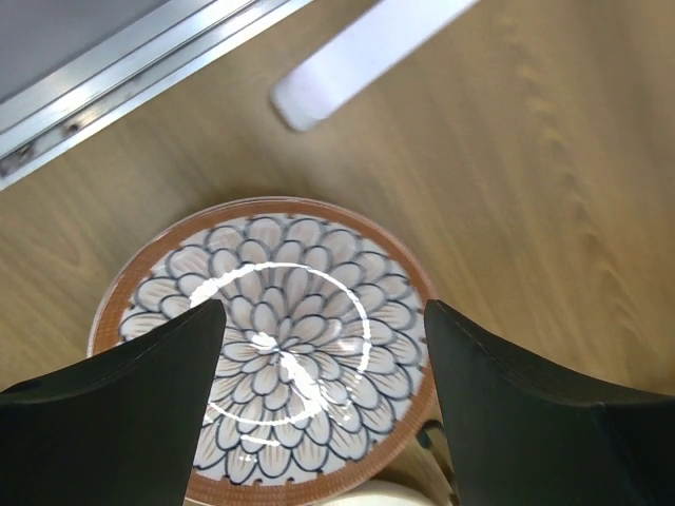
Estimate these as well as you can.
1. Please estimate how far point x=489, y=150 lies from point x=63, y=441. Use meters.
0.266 m
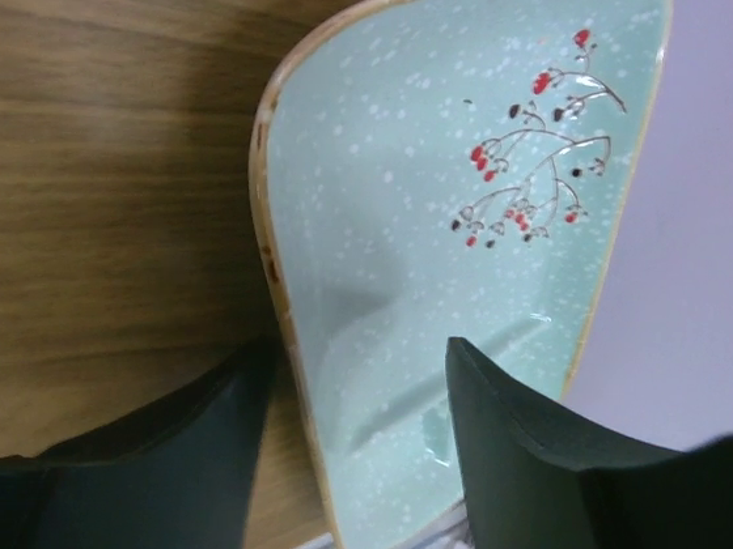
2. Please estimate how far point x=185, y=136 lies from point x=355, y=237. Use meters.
0.050 m
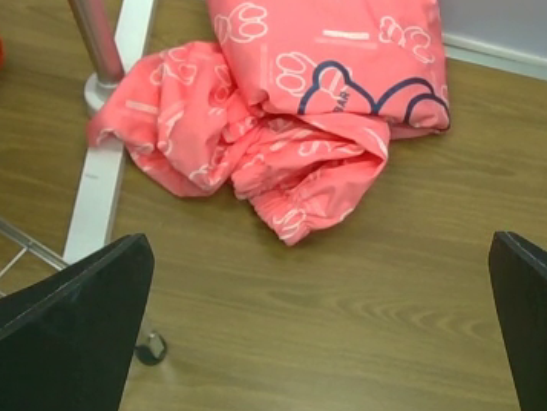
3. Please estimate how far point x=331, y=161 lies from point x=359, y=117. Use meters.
0.046 m
